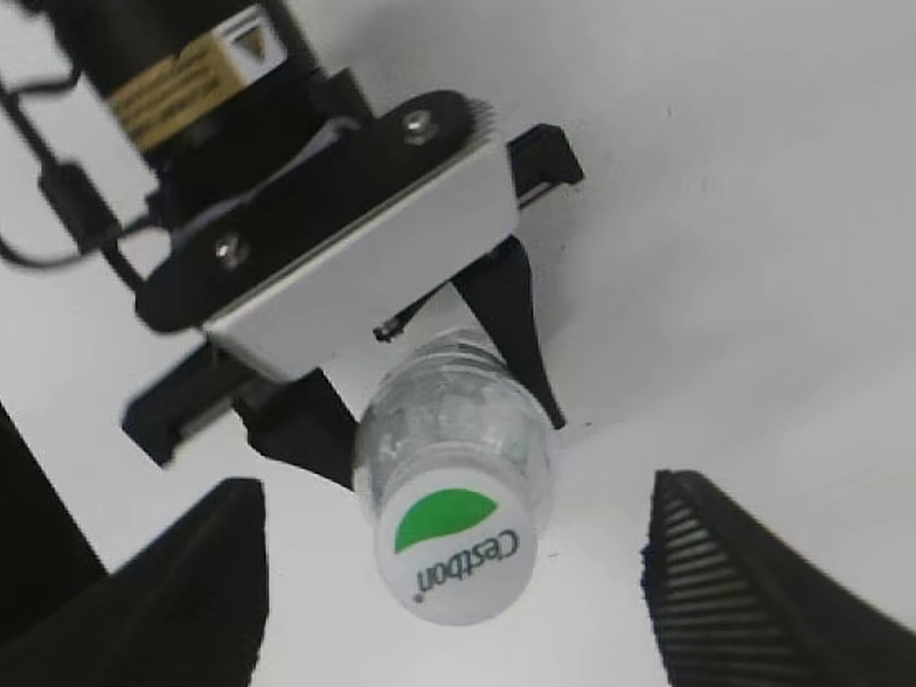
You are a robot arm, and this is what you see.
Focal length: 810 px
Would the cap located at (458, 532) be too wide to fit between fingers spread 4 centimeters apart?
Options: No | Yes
No
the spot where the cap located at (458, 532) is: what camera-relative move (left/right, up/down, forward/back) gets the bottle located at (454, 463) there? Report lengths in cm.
0.1 centimeters right, then 1.2 centimeters down, then 0.5 centimeters back.
